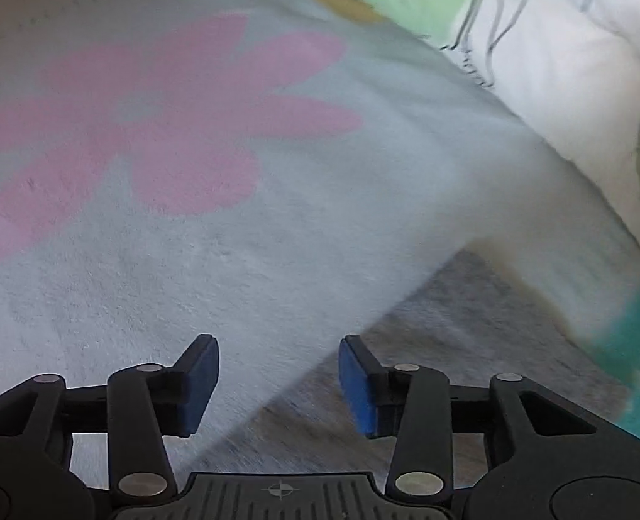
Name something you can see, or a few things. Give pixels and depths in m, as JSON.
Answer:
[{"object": "flowered blanket", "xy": [134, 273], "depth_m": 0.236}]

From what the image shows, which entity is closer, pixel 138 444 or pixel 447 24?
pixel 138 444

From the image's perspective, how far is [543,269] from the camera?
261 mm

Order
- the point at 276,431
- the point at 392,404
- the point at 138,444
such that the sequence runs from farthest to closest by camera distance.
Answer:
1. the point at 276,431
2. the point at 392,404
3. the point at 138,444

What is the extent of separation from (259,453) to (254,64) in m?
0.271

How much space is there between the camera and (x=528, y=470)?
61 mm

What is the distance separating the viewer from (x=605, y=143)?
0.874ft

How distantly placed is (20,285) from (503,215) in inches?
11.26

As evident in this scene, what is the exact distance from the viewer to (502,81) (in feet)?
1.043

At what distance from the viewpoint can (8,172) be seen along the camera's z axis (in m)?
0.265

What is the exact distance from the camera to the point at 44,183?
10.30 inches

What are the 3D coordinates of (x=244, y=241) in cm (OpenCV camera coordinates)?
(-4.0, -1.0, 25.1)

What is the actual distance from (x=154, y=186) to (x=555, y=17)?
0.916ft

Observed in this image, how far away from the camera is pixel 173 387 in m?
0.095

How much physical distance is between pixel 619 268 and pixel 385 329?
0.173 meters

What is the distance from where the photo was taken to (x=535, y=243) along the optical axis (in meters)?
0.270

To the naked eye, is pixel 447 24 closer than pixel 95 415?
No

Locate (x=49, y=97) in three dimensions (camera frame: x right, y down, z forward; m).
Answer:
(-0.203, -0.125, 0.305)
